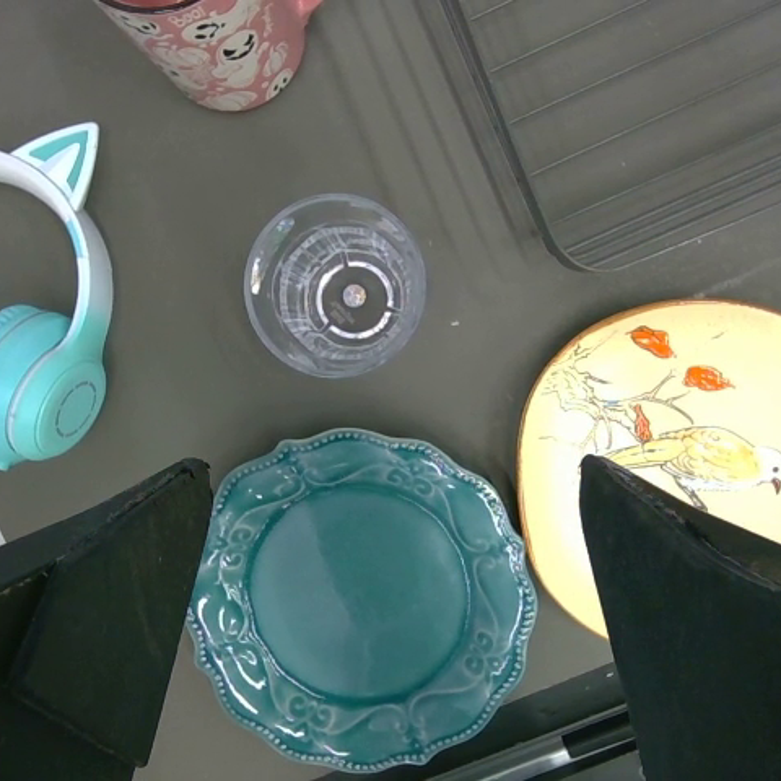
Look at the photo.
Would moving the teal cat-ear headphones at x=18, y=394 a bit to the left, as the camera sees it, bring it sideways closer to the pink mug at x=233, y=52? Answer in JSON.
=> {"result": "no"}
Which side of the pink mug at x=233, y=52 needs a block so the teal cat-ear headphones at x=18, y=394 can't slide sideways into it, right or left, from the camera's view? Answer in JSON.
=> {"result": "left"}
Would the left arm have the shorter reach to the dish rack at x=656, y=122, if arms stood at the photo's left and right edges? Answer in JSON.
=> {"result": "no"}
